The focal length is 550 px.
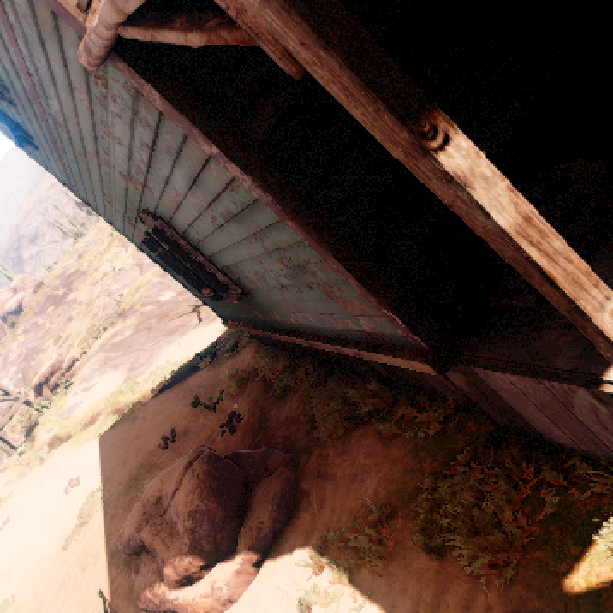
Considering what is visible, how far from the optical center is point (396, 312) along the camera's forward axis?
3.95 metres

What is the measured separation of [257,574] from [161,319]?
53.3ft

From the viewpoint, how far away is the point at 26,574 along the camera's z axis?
33.6 ft

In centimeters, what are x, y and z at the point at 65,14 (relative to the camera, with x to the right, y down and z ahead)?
(-146, -174, 328)

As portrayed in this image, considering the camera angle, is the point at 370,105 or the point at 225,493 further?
the point at 225,493

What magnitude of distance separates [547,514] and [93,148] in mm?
5454

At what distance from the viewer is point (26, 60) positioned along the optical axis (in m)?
4.78

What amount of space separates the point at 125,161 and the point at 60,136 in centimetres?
189

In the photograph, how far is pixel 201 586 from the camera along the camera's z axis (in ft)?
19.1

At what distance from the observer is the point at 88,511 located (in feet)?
34.7

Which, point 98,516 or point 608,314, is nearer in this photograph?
point 608,314

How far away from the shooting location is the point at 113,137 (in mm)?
4976

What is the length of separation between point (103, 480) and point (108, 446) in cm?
172

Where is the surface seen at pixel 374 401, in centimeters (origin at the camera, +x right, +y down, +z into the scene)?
(70, 107, 616)

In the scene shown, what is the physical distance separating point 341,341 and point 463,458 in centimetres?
166

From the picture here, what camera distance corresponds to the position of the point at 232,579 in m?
5.71

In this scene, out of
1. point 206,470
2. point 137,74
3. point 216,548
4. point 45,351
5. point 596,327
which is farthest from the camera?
point 45,351

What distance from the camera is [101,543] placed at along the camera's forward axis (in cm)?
925

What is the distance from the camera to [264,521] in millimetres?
6047

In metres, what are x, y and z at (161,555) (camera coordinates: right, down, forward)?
(-1.79, 3.07, 6.28)

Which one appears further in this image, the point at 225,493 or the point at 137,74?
the point at 225,493

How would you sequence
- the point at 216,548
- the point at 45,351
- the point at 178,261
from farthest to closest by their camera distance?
1. the point at 45,351
2. the point at 178,261
3. the point at 216,548

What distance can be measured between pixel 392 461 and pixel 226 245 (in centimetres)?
272
